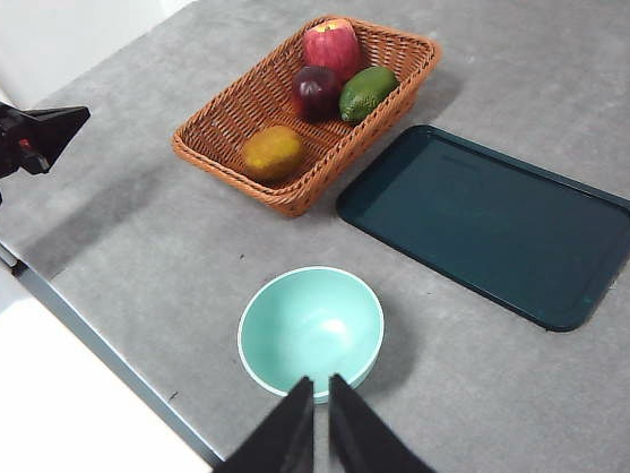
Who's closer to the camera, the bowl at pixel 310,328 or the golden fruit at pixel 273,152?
the bowl
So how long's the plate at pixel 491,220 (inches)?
10.6 inches
